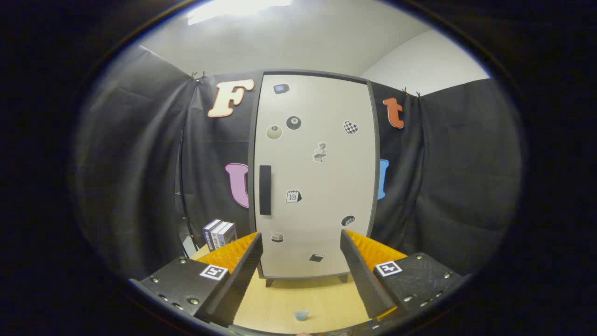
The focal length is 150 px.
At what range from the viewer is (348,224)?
1.378 ft

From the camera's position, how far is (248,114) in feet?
2.59

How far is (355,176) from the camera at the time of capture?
406 millimetres

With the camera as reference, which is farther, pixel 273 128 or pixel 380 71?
pixel 380 71

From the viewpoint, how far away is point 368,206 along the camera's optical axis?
42.0 cm

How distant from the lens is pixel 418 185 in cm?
95.4

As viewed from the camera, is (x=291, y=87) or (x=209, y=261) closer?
(x=209, y=261)

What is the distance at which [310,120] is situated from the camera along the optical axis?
38.3cm

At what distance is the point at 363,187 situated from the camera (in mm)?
412

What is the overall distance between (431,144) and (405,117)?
0.33 meters

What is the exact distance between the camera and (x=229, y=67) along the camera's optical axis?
3.037 ft

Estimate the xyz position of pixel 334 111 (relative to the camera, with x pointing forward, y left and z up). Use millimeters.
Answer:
(388, -89, 201)

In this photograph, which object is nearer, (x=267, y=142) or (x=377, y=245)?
(x=377, y=245)

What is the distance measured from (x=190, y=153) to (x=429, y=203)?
1.71 metres

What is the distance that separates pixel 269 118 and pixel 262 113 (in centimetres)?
2.3

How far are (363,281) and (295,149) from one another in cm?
35.3

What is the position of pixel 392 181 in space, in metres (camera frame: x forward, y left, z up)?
(0.946, -0.640, -0.054)
